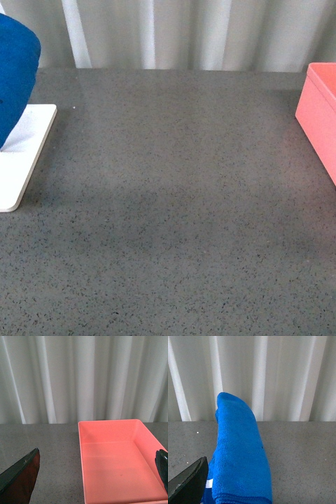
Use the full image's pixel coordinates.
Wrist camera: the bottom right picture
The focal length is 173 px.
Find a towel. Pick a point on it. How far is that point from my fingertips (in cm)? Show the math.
Where the fingertips would meet: at (275, 464), depth ≈ 10.2 cm
Towel: at (239, 460), depth ≈ 32.2 cm
Ahead = object depth − fingertip depth = 32.2 − 10.2 = 22.0 cm
Right of the fingertips ≈ -4.8 cm
Down from the fingertips ≈ 3.8 cm
Straight-line distance = √(ahead² + right² + down²) = √(22.0² + (-4.8)² + 3.8²) = 22.8 cm
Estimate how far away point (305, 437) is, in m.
0.639
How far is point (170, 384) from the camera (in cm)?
63.9
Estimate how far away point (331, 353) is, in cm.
60.6
